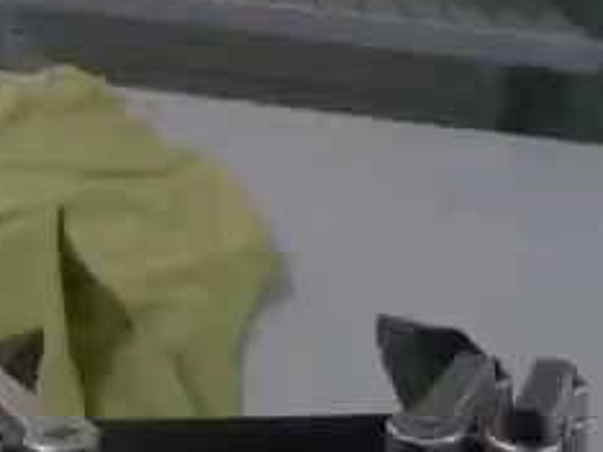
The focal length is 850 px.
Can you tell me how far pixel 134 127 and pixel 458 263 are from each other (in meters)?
0.196

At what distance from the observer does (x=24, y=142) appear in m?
0.437

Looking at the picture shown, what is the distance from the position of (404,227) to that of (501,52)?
71.9 centimetres

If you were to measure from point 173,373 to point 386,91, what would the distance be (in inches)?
47.12

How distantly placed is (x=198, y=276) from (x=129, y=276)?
28 mm

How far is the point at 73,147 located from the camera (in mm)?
437

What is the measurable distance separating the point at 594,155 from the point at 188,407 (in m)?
0.357

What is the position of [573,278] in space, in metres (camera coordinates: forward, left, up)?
(0.398, -0.119, -0.023)

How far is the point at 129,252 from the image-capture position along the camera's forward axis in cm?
35.3

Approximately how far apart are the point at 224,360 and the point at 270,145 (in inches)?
8.04

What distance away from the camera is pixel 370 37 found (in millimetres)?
1054

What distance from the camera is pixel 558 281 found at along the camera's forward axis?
393mm

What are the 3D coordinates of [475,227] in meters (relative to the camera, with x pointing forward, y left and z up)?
(0.429, -0.083, 0.000)

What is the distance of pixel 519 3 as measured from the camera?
1219 millimetres

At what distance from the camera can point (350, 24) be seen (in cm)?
105.2

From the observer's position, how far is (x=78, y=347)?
29.5 cm

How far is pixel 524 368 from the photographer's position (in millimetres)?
330

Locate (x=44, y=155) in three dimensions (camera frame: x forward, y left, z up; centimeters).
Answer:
(42.5, 13.3, 3.6)
